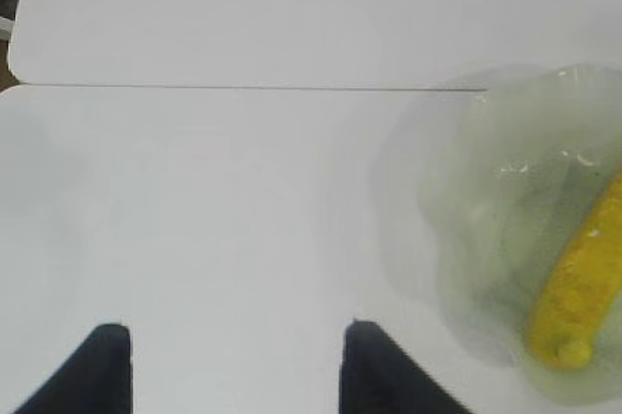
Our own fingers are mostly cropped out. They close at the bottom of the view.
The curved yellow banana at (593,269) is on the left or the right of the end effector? right
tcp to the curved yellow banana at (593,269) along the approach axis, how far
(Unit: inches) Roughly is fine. 11
